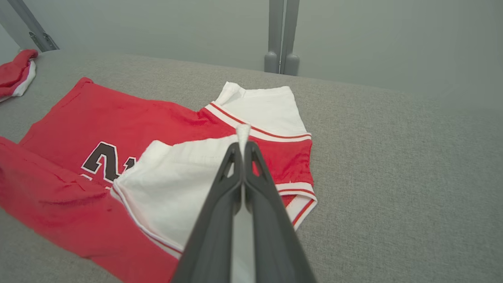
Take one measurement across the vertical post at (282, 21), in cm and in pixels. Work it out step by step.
Actual span ≈ 7.7 cm
Edges: (269, 21), (297, 22)
Span in pixels = sqrt((297 - 269)^2 + (22 - 21)^2) = 28 px
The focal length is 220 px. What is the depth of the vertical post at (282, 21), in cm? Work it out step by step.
Depth = focal length * actual span / span in pixels = 220 * 7.7 / 28 = 60.5 cm
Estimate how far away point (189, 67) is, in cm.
46.1
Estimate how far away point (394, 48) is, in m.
0.561
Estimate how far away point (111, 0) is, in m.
0.715
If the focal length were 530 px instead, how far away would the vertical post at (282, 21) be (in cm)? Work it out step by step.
Depth = focal length * actual span / span in pixels = 530 * 7.7 / 28 = 145.8 cm
